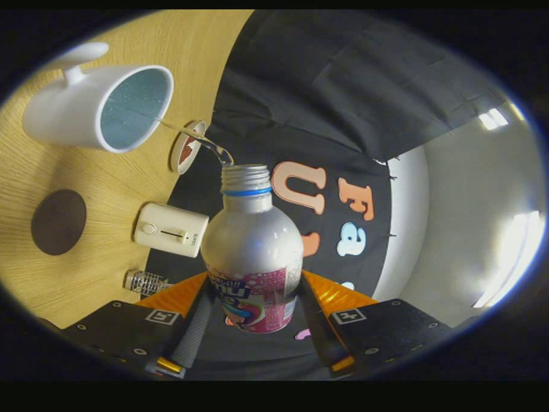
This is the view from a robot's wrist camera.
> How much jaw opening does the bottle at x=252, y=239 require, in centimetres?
Close to 6.1 cm.
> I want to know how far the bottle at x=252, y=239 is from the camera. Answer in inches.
It's roughly 4.1 in from the lens.
